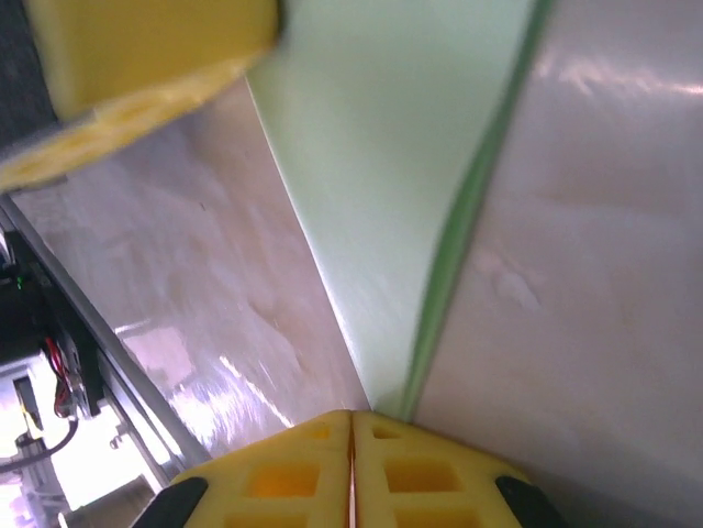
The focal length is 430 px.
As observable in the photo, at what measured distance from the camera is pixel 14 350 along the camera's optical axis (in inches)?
11.99

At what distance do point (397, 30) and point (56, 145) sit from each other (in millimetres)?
54

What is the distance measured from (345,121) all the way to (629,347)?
54 mm

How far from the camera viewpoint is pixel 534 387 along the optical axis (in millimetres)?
62

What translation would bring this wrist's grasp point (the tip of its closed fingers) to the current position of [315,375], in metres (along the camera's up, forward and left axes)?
(0.010, 0.008, 0.009)

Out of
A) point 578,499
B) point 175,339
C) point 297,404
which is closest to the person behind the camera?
point 578,499

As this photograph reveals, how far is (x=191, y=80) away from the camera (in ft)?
0.23

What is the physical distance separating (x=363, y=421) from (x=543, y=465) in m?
0.03

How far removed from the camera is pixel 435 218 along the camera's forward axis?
2.63 inches

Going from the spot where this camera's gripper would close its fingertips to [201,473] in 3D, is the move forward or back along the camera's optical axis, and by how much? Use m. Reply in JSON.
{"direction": "back", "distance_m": 0.028}

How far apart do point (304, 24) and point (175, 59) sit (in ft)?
0.08

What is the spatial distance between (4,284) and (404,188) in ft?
1.18

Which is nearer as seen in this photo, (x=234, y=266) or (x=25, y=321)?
(x=234, y=266)

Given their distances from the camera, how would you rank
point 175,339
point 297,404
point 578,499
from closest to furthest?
point 578,499 < point 297,404 < point 175,339

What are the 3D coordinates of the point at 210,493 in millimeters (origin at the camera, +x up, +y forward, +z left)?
(-31, 60, 20)

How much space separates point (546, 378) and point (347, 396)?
4.6cm

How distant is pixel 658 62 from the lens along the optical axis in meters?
0.04

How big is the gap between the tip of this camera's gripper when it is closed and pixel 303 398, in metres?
0.02

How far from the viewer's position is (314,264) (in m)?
0.09

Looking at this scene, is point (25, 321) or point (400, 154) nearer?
point (400, 154)

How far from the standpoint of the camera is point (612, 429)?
0.06 metres

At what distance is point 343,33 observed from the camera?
70 mm

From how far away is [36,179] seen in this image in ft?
0.29

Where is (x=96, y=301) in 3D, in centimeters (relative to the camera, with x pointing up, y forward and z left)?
(-1.8, 23.8, 14.2)

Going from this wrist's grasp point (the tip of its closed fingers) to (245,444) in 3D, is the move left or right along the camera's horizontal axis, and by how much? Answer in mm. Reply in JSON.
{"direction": "left", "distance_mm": 36}

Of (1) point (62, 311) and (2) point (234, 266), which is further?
(1) point (62, 311)

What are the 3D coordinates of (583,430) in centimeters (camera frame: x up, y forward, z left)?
(-2.2, 5.8, -3.2)
